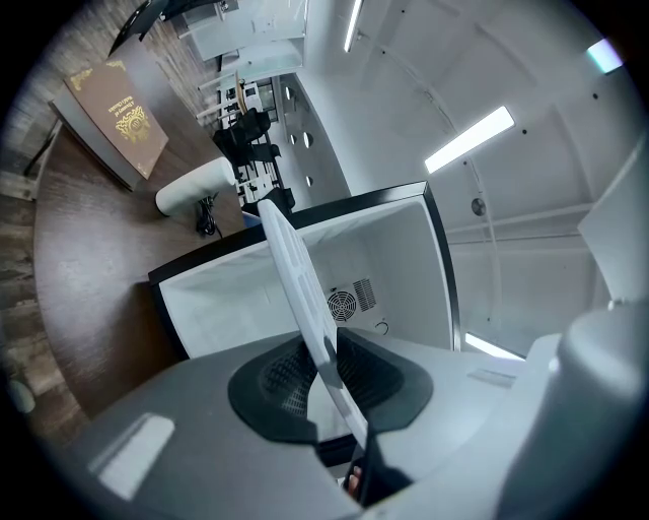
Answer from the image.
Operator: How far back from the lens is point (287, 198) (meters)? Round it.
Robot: 2.33 meters
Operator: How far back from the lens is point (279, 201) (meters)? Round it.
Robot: 2.20 meters
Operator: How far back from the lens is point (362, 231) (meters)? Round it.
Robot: 0.37 meters
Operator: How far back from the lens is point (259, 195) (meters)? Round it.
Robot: 2.31 meters
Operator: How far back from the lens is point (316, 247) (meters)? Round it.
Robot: 0.39 meters
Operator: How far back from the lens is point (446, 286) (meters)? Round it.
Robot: 0.21 meters
